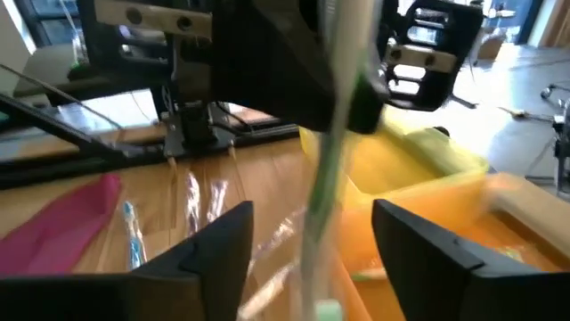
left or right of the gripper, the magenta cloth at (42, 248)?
Left.
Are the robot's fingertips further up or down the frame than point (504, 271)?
Up.
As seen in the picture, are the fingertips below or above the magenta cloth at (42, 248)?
Above.
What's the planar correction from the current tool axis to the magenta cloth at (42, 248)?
Left: 315 mm and down: 167 mm.
